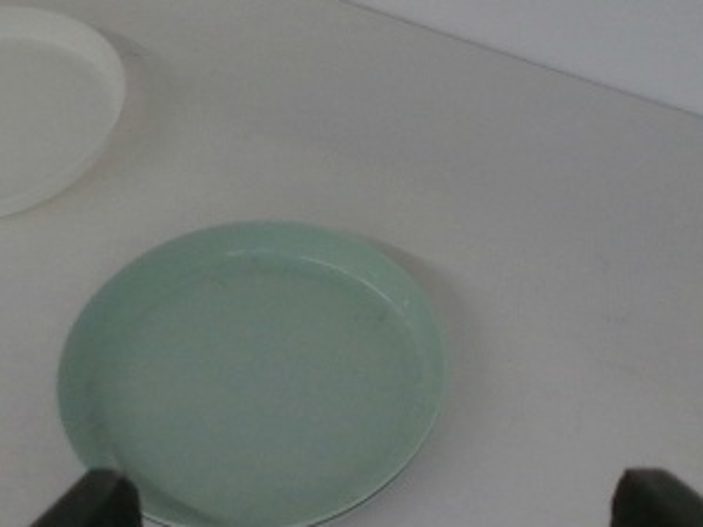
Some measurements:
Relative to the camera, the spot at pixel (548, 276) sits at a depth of 558 mm.
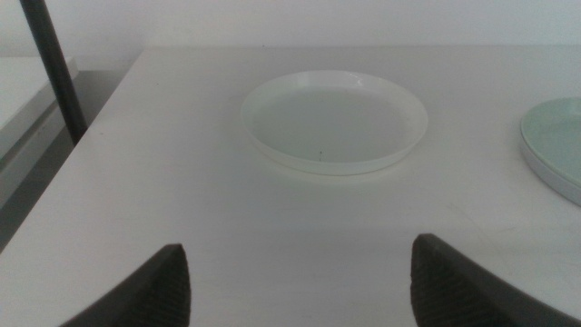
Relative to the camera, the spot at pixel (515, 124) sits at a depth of 420 mm.
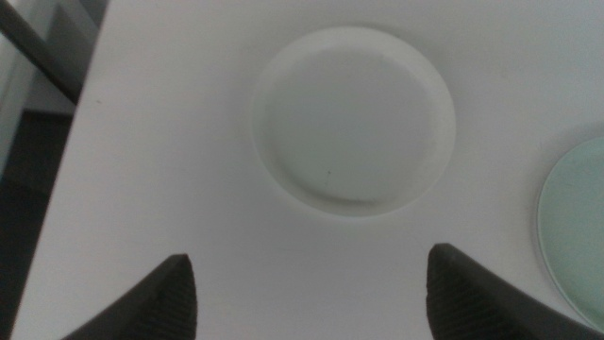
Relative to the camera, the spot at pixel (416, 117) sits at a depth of 397 mm.
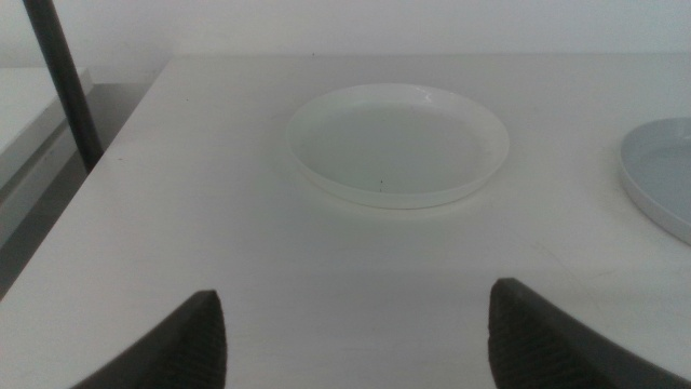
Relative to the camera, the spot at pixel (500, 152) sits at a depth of 390 mm.
